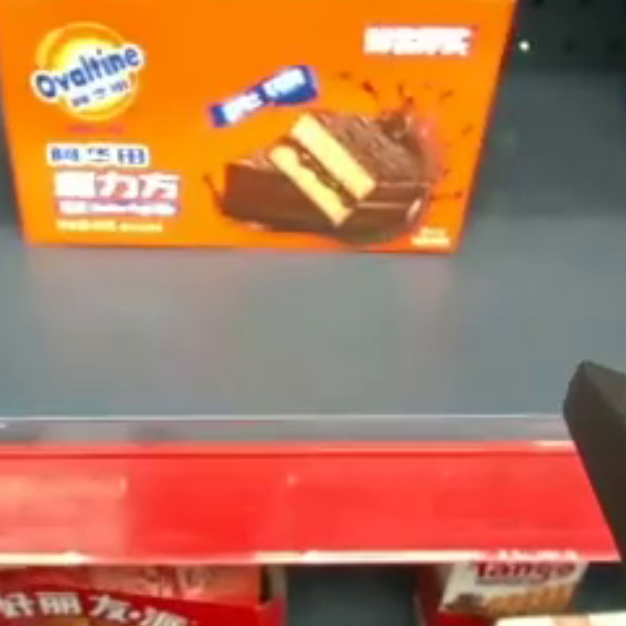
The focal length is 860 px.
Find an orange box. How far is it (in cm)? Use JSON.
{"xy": [249, 95], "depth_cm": 32.8}
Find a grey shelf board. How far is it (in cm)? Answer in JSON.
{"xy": [79, 342], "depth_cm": 31.0}
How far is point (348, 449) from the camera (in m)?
0.270
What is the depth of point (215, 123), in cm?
33.3
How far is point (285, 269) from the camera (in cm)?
34.4
